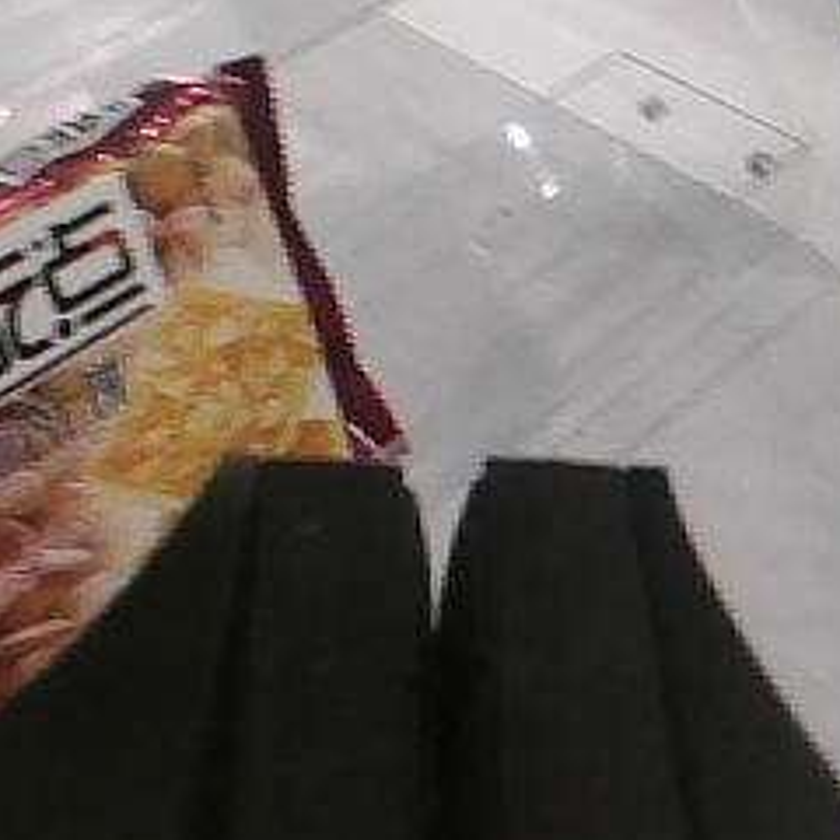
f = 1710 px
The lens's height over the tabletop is 35 centimetres.
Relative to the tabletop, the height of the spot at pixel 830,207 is 0 centimetres.
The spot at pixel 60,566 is 5 centimetres above the tabletop.
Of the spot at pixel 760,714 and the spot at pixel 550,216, the spot at pixel 550,216 is lower.
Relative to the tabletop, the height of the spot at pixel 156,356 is 8 centimetres.
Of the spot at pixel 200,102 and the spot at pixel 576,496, the spot at pixel 200,102 is lower.
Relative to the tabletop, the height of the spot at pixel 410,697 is 28 centimetres.
